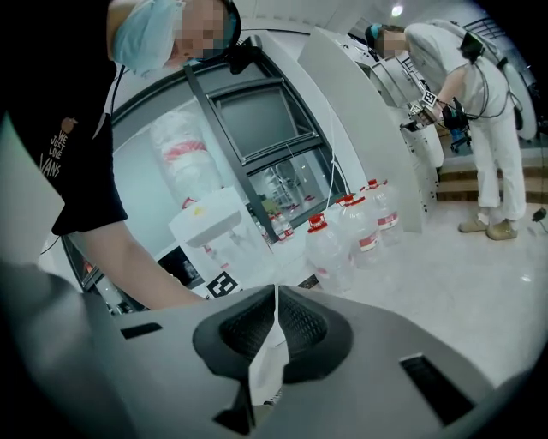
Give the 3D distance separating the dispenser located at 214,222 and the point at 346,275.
Around 780 mm, point to point.
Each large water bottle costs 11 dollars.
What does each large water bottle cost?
Each large water bottle costs 11 dollars.
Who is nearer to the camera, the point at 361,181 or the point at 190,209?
The point at 190,209, it seems.
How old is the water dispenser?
Can't tell from the photo.
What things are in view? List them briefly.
Two people, water dispenser, red-capped bottles, window, gripper, face mask.
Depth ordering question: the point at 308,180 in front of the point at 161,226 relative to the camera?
no
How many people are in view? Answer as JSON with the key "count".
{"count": 2}
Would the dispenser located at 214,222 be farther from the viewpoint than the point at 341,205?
no
